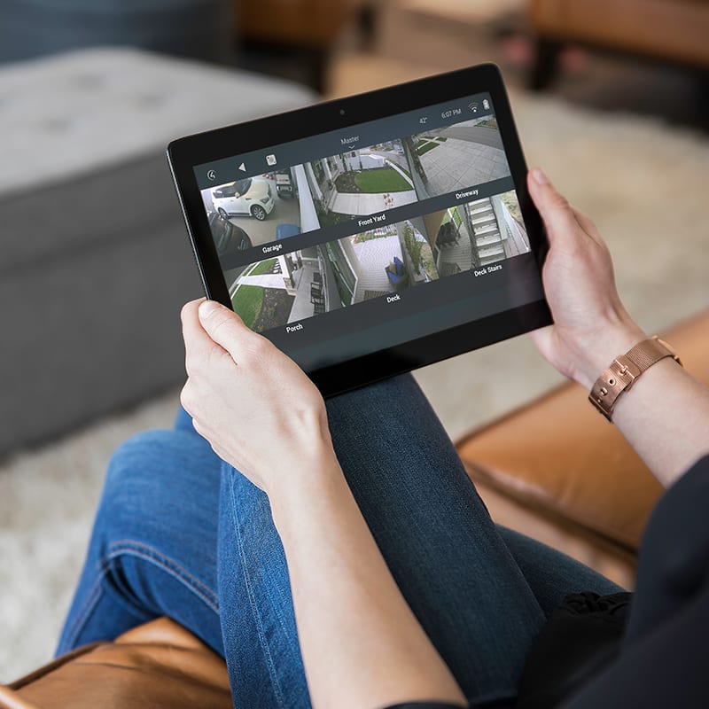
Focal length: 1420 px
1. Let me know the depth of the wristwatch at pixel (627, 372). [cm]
91.4
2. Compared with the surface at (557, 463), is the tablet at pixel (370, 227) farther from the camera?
no
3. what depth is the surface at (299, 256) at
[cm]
90.9
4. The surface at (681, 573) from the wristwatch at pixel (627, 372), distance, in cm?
27.5
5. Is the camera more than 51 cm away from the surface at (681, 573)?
yes
